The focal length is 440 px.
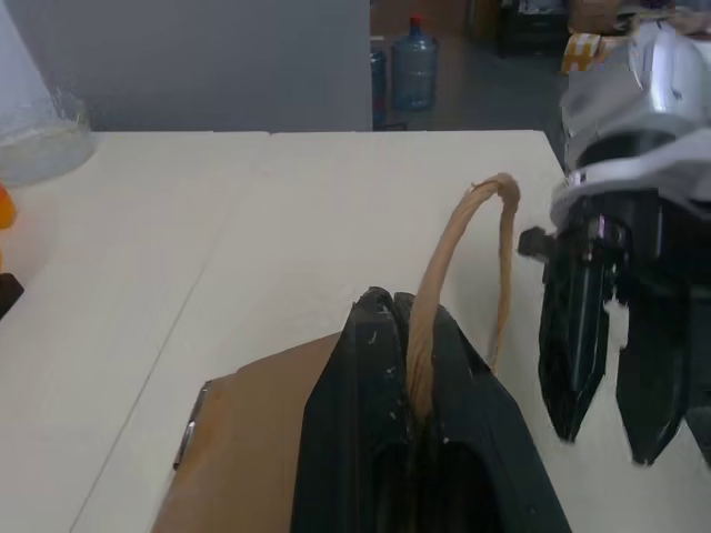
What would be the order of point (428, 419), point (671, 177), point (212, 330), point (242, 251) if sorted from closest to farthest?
point (428, 419) → point (671, 177) → point (212, 330) → point (242, 251)

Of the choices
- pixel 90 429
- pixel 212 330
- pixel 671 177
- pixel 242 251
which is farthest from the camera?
pixel 242 251

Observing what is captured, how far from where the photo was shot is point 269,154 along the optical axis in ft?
1.881

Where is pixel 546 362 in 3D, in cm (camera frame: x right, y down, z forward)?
(7.1, 3.4, 16.2)

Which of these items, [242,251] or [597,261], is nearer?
[597,261]

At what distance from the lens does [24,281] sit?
412 millimetres

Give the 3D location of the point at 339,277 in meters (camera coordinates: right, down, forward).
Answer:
(-0.015, 0.006, 0.401)

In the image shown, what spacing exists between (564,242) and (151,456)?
0.907 ft

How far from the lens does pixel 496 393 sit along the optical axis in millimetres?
63

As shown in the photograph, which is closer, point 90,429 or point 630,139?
point 630,139

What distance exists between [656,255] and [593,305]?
3.0 centimetres

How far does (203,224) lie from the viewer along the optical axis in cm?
46.8

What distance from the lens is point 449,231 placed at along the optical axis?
8.8 cm

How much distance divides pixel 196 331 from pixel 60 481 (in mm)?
132

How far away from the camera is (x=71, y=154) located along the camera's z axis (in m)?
0.562

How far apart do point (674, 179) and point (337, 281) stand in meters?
0.276

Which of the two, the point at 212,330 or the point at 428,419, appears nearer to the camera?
the point at 428,419

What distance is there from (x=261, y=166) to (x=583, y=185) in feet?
1.461

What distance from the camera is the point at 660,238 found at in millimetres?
163

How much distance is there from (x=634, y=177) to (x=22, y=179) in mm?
642

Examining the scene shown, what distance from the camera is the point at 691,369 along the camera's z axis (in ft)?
0.495

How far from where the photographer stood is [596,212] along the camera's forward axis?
172 millimetres

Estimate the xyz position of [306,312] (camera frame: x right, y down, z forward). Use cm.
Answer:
(-4.2, 3.6, 37.2)
